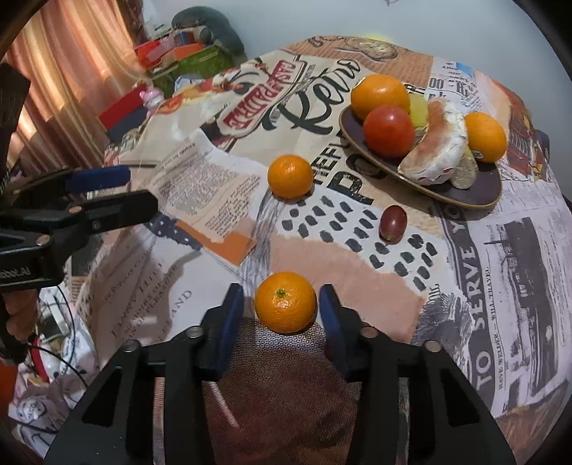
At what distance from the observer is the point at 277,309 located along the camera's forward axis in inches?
4.20

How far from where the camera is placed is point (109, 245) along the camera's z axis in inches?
7.27

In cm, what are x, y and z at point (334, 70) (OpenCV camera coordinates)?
(9.8, -29.3, 30.0)

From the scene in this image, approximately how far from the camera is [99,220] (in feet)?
0.26

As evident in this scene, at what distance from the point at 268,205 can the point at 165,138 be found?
23.2 centimetres

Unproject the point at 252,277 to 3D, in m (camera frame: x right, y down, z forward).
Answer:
(-0.017, 0.026, 0.143)

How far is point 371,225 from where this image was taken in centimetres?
15.1

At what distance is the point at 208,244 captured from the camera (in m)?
0.16

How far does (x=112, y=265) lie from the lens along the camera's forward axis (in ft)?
0.55

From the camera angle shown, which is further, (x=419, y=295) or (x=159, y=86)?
(x=159, y=86)

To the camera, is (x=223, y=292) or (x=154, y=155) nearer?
(x=223, y=292)

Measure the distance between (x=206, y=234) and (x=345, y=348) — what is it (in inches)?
5.29

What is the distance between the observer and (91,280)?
6.49 inches

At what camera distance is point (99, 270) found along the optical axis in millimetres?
170

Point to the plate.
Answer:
[479,186]

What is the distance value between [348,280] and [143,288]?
5.95 inches

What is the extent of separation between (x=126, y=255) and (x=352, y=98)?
275mm

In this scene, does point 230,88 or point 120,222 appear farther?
point 230,88
